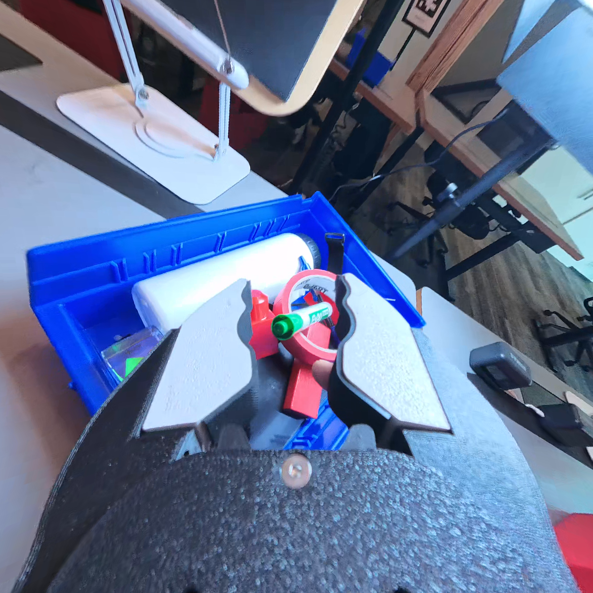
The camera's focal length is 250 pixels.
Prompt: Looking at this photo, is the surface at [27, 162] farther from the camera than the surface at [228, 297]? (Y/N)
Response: Y

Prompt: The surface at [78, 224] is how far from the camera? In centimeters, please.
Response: 26.7

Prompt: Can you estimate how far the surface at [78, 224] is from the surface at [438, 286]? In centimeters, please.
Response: 223.0

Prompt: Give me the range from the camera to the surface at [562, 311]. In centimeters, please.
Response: 316.0

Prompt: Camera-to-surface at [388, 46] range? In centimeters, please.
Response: 274.5

